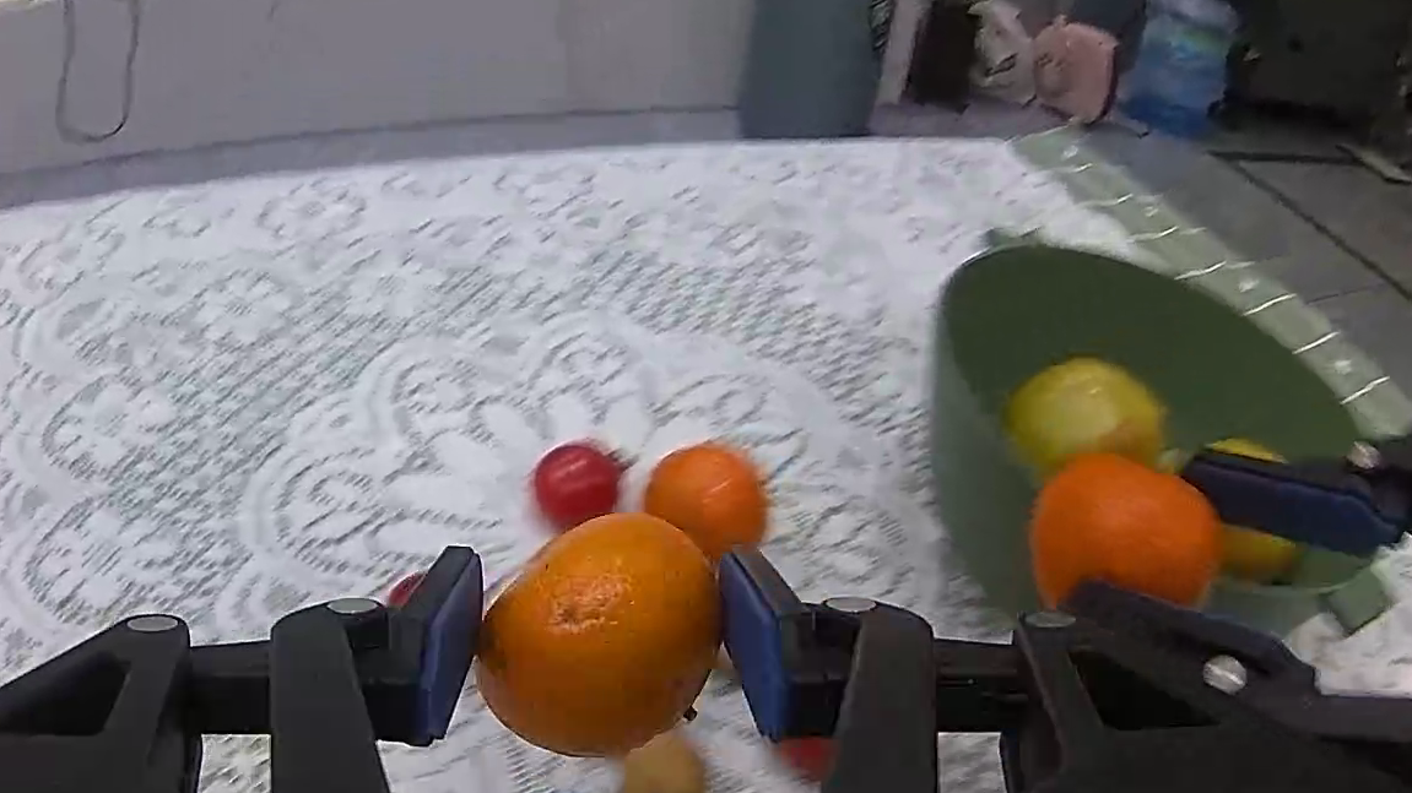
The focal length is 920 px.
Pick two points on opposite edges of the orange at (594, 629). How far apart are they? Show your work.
Real span ≈ 3.5 cm
Edges: (528, 565), (684, 715)
Apparent span = √((684 − 528)² + (715 − 565)²) = 216 px
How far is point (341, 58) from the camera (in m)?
1.45
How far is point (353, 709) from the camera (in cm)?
8.1
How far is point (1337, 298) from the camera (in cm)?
145.5
